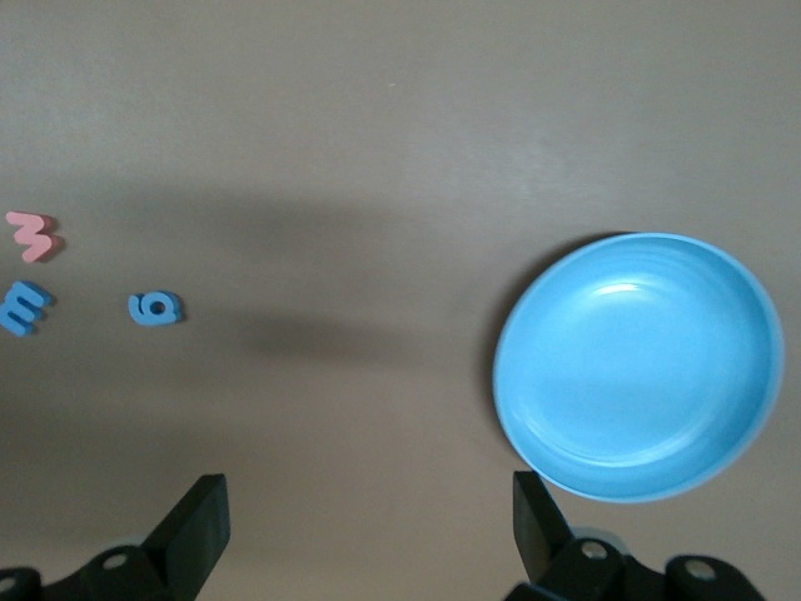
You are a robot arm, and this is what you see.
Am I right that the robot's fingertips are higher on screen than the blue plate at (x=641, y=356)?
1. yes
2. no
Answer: 2
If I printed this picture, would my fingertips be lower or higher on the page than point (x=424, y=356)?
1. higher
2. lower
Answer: 2
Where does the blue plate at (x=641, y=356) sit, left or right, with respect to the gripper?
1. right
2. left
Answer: 1
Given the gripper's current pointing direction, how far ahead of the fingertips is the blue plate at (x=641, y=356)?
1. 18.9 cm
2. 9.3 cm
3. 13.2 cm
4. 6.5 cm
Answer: 1
